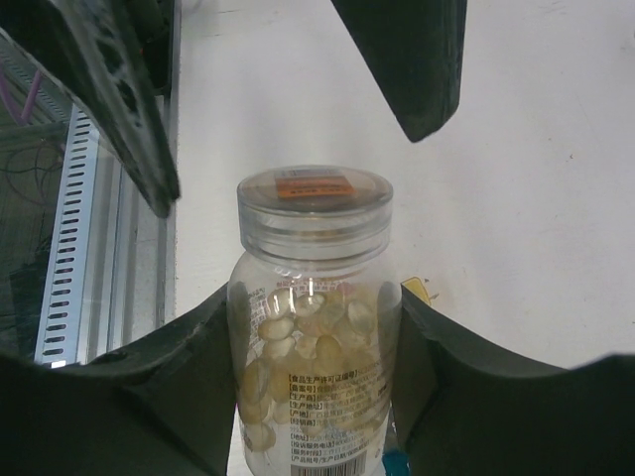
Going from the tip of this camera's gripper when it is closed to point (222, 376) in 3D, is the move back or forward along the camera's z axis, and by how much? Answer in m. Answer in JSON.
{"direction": "back", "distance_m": 0.043}

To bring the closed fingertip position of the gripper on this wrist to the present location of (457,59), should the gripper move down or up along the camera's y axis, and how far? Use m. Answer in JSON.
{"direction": "up", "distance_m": 0.064}

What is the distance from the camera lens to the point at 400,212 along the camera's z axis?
1.242 ft

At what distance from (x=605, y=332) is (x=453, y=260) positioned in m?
0.14

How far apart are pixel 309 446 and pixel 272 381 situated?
0.02 m

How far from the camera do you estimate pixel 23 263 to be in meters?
0.40

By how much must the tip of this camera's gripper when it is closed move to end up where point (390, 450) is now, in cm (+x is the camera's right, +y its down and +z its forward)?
(5.4, 13.7, 13.3)

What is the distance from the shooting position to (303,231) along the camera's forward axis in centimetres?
8.4

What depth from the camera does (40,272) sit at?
1.229 feet

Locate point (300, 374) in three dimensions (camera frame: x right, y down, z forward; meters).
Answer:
(-0.005, 0.033, 0.096)

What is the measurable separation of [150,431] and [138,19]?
1.683 ft

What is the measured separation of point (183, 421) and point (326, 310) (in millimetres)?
38

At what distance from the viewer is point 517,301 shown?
34.2cm

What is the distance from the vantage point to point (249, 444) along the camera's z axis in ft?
0.39

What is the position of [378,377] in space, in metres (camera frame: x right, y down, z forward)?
(0.016, 0.037, 0.106)

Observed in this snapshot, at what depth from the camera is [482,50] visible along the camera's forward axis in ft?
1.49

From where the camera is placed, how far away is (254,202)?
89mm

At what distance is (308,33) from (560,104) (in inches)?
11.97

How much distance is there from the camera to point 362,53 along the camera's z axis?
11.3 cm

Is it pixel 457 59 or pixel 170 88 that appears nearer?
pixel 457 59

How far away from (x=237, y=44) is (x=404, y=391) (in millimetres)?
480

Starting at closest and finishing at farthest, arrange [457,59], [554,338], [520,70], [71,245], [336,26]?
[457,59] → [554,338] → [71,245] → [520,70] → [336,26]

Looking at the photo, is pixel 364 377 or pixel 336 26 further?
pixel 336 26

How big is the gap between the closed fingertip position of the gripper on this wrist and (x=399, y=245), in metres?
0.23

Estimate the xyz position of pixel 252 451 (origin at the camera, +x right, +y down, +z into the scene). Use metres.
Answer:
(-0.021, 0.065, 0.119)

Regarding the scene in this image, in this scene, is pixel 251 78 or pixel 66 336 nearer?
pixel 66 336

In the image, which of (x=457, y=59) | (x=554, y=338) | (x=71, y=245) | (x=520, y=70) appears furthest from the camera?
(x=520, y=70)
